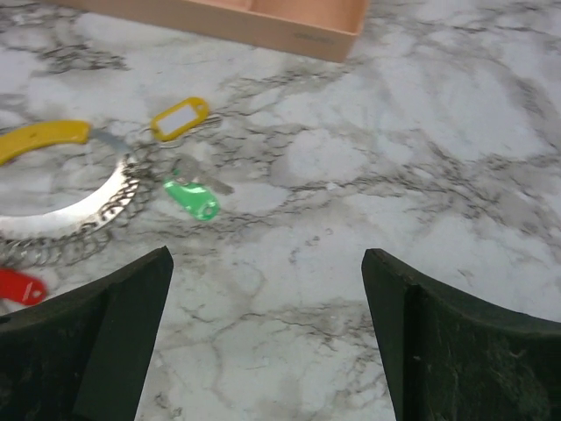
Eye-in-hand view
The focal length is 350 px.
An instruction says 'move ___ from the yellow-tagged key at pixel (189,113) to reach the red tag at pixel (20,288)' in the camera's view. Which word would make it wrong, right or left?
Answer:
Right.
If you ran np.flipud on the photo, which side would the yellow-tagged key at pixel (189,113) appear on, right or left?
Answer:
Left.
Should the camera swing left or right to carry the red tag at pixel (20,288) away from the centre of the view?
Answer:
Right.
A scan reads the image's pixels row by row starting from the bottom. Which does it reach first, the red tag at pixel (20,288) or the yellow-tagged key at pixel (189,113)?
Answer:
The red tag.
